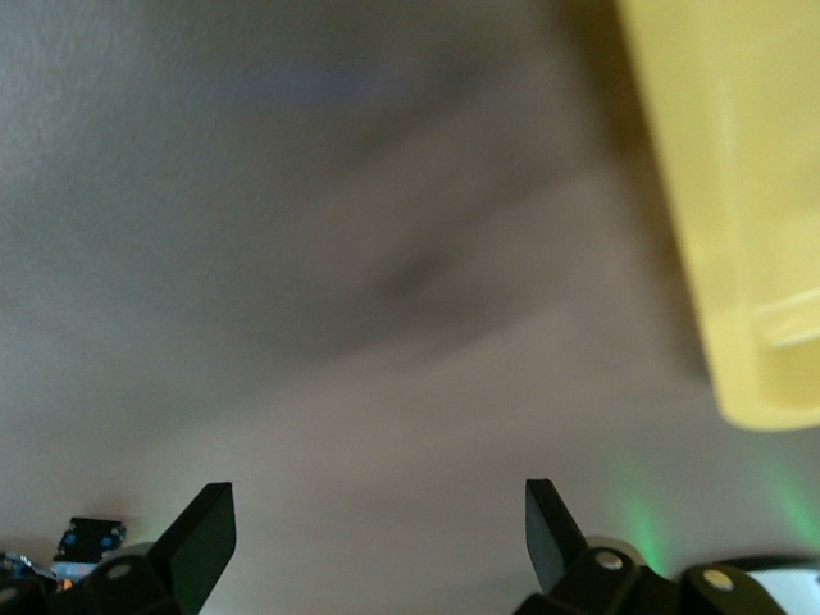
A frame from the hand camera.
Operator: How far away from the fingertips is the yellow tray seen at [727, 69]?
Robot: 15.5 centimetres
